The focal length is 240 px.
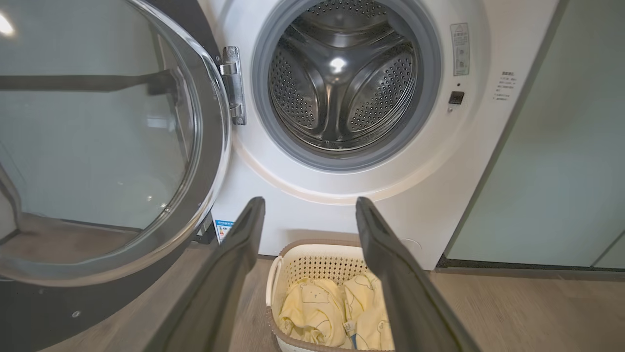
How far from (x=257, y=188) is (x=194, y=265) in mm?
335

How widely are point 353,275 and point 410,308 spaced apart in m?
0.58

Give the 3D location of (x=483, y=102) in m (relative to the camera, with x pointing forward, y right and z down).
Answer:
(0.401, 0.290, -0.117)

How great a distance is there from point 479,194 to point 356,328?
0.37 metres

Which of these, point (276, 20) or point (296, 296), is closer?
point (276, 20)

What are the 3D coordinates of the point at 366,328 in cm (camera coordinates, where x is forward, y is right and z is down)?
(44.8, 10.2, 29.8)

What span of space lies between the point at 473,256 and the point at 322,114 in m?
0.53

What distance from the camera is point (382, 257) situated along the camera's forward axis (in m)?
0.08

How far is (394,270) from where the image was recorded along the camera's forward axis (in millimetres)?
71

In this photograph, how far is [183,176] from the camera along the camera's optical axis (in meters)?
0.36

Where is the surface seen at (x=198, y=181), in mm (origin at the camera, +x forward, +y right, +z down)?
(341, -164, 16)

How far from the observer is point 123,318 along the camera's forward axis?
21.13 inches

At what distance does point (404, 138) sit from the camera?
0.47 meters

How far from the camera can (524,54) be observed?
0.36 m

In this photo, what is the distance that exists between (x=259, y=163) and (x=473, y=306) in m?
0.64

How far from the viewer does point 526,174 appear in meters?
0.47

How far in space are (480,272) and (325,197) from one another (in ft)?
1.70

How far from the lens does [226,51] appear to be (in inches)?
16.00

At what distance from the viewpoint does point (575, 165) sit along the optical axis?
1.476 feet

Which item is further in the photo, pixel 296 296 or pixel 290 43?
pixel 296 296
